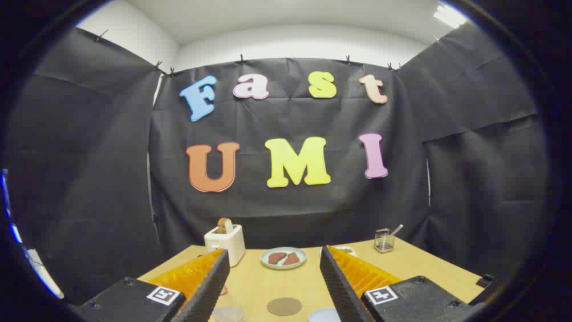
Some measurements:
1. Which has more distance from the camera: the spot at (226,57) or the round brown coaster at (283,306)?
The spot at (226,57) is farther.
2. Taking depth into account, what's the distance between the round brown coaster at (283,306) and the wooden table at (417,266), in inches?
Looks like 20.0 inches.
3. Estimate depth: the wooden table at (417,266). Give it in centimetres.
45.0 centimetres.
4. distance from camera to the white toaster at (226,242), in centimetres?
Maybe 62.9 centimetres.
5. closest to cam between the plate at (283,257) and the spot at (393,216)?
Pretty sure it's the plate at (283,257).
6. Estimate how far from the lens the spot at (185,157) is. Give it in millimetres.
Depth: 1023 millimetres.
